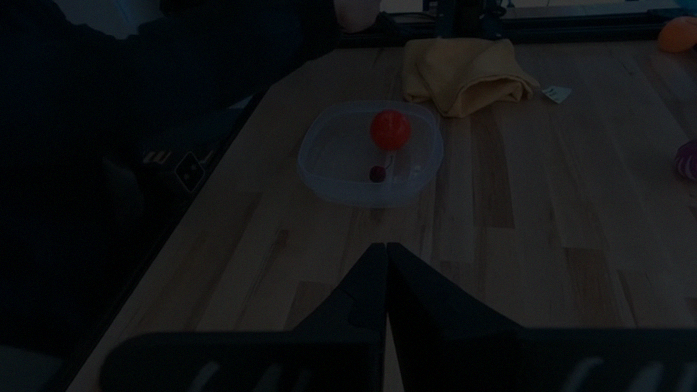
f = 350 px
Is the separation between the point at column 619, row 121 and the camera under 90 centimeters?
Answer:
Yep
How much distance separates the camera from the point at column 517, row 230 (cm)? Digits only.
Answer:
39.0
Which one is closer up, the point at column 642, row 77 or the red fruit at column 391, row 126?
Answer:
red fruit at column 391, row 126
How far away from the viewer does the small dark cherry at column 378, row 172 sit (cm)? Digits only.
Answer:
44.9
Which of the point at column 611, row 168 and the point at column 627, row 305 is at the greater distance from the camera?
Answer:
point at column 611, row 168
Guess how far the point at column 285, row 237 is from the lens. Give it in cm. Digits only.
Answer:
41.7
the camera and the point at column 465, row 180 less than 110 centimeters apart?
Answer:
Yep
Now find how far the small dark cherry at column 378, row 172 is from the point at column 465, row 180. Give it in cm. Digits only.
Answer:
11.2
